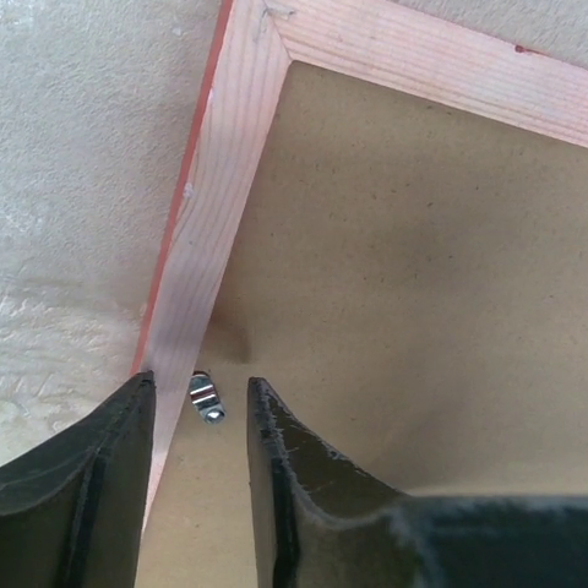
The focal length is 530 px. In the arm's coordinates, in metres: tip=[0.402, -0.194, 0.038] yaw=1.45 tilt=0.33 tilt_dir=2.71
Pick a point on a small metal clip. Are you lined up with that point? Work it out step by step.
Small metal clip: at (203, 397)
Where the gripper would land: (198, 364)
Offset right in the picture ≈ 0.002 m
Offset up in the picture ≈ -0.015 m
Picture right, in the arm's axes = (cos(yaw), sin(yaw)) = (cos(1.45), sin(1.45)) = (0.121, 0.993)
Picture up, in the arm's axes = (-sin(yaw), cos(yaw)) = (-0.993, 0.121)
Move = offset right · picture right + offset up · picture up = 0.002 · (0.121, 0.993) + (-0.015) · (-0.993, 0.121) = (0.015, 0.000) m
New position = tip + move = (0.402, -0.194) + (0.015, 0.000) = (0.417, -0.194) m
Length of the move = √(0.015² + 0.000²) = 0.015 m
Lined up (within 0.02 m)? 0.015 < 0.02, so yes
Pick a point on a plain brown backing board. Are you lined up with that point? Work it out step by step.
Plain brown backing board: at (446, 309)
Where the gripper would land: (198, 364)
Offset right in the picture ≈ 0.076 m
Offset up in the picture ≈ 0.013 m
Picture right, in the arm's axes = (cos(yaw), sin(yaw)) = (cos(1.45), sin(1.45)) = (0.121, 0.993)
Picture up, in the arm's axes = (-sin(yaw), cos(yaw)) = (-0.993, 0.121)
Move = offset right · picture right + offset up · picture up = 0.076 · (0.121, 0.993) + 0.013 · (-0.993, 0.121) = (-0.004, 0.077) m
New position = tip + move = (0.402, -0.194) + (-0.004, 0.077) = (0.398, -0.117) m
Length of the move = √((-0.004)² + 0.077²) = 0.077 m
Lined up (within 0.02 m)? 0.077 ≥ 0.02, so no
